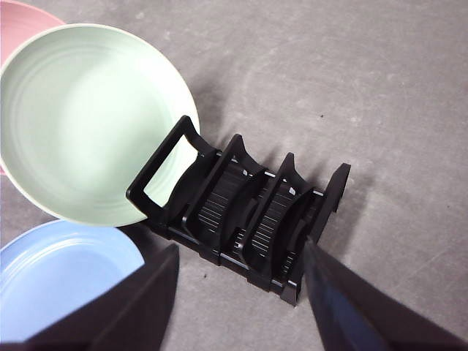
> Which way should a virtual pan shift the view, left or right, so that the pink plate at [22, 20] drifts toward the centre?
left
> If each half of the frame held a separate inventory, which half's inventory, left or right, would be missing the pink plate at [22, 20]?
right
